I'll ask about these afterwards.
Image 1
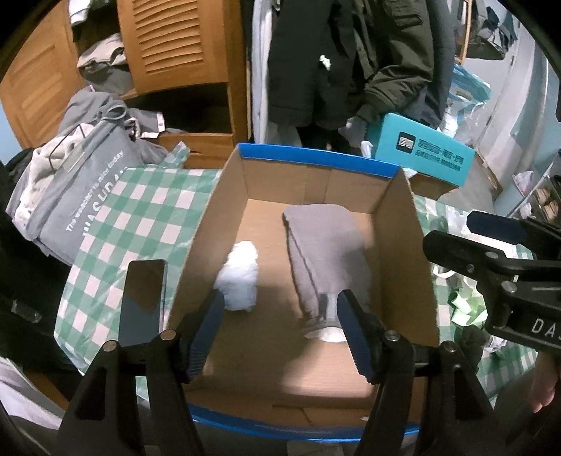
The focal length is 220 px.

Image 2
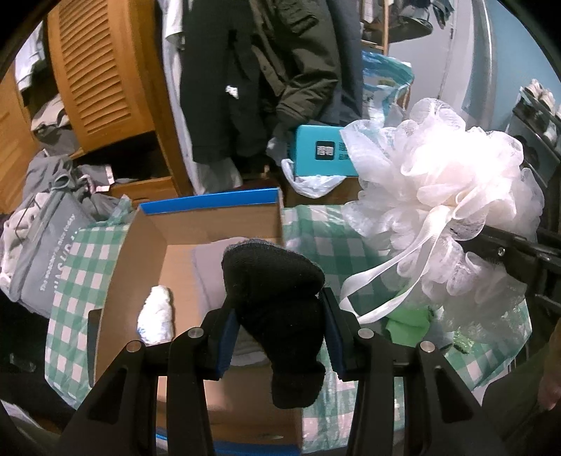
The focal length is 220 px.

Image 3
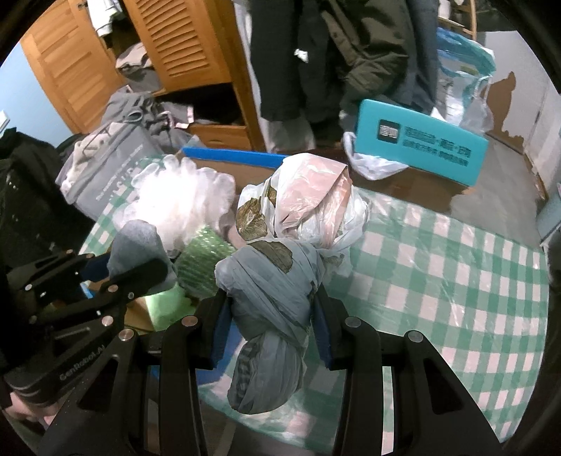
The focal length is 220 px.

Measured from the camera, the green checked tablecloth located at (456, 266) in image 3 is 25 centimetres away.
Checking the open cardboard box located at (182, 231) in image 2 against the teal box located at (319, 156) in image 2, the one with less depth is the open cardboard box.
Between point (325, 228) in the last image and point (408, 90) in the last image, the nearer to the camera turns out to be point (325, 228) in the last image.
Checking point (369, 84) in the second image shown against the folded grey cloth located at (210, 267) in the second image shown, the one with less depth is the folded grey cloth located at (210, 267) in the second image shown.
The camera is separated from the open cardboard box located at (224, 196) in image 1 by 25 centimetres.
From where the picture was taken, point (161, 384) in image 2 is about 22 centimetres away.
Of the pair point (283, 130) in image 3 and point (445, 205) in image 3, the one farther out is point (283, 130) in image 3.
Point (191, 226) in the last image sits 26 centimetres from the camera.
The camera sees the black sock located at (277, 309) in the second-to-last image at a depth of 9 centimetres.
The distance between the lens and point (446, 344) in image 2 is 20 centimetres.
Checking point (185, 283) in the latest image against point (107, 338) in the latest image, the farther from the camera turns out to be point (185, 283) in the latest image.
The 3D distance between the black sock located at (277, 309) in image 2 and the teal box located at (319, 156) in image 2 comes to 49 centimetres.
